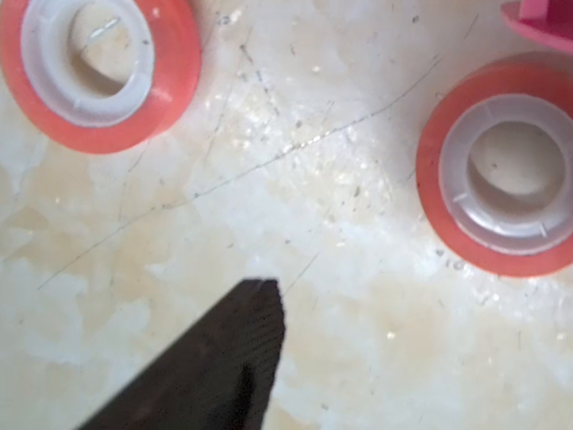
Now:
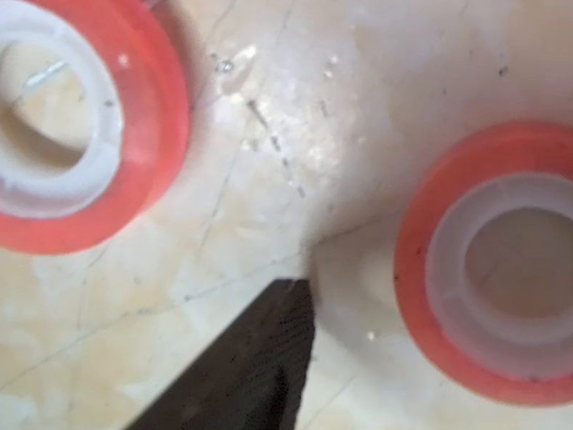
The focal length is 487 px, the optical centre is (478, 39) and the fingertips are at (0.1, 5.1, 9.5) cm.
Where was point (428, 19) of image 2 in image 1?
out of view
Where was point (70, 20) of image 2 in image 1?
out of view
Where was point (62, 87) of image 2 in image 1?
[114, 38]
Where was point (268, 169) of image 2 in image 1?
[254, 95]
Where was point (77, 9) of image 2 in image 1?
out of view
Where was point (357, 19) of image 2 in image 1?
out of view
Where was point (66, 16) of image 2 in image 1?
out of view
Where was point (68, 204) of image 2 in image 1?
[116, 117]
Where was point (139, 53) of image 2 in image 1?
[166, 8]
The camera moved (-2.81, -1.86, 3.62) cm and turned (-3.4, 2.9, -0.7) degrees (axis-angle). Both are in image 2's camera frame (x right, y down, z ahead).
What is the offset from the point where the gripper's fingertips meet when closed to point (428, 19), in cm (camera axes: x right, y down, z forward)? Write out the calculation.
Same point in image 1: out of view, so can't triangulate
Depth by eye ≈ 9.2 cm
Right of the camera = (x − centre x) × depth / focal length = (428 − 478) × 9.2 / 487 = -0.9 cm
Down from the camera = (y − centre y) × depth / focal length = (19 − 39) × 9.2 / 487 = -0.4 cm
Offset = (right, down, depth) − fingertips = (-0.9, -0.4, 9.2) − (0.1, 5.1, 9.5) = (-1.0, -5.5, -0.3) cm
Between the fingers? no
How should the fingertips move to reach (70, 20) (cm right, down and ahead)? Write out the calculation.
Same point in image 1: out of view, so can't triangulate
Depth by eye ≈ 8.6 cm
Right of the camera = (x − centre x) × depth / focal length = (70 − 478) × 8.6 / 487 = -7.2 cm
Down from the camera = (y − centre y) × depth / focal length = (20 − 39) × 8.6 / 487 = -0.3 cm
Offset = (right, down, depth) − fingertips = (-7.2, -0.3, 8.6) − (0.1, 5.1, 9.5) = (-7.3, -5.4, -0.9) cm
Between the fingers? no
